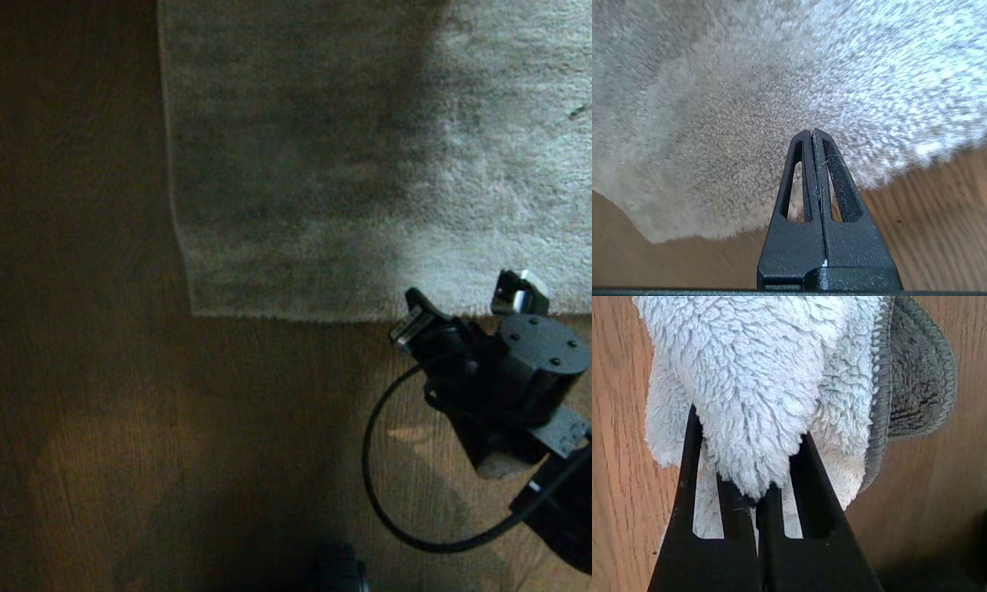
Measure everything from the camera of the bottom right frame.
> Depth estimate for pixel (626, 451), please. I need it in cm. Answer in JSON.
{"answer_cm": 48.9}
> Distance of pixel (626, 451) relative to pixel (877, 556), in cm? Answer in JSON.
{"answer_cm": 32.6}
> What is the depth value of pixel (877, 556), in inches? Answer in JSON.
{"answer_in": 23.8}
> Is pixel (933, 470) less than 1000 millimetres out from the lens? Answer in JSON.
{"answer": true}
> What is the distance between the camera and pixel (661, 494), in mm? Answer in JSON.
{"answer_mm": 519}
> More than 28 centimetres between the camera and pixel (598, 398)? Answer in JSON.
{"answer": true}
